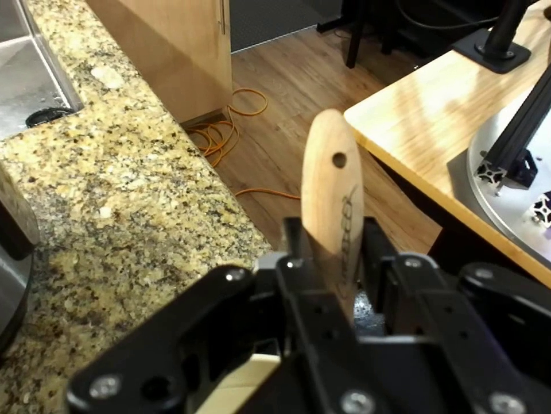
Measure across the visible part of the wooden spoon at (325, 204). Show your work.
Physical size ≈ 2.2 cm
Endpoints: (301, 204), (364, 204)
Apparent size = 364 − 301 = 63 px
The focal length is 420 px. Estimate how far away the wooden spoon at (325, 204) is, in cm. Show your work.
Depth = focal length × physical size ÷ apparent size = 420 × 2.2 ÷ 63 = 14.7 cm
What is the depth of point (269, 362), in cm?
23.7
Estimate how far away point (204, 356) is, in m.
0.103
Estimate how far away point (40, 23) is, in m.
0.699
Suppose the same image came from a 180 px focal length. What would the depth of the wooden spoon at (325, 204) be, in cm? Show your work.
Depth = focal length × physical size ÷ apparent size = 180 × 2.2 ÷ 63 = 6.3 cm
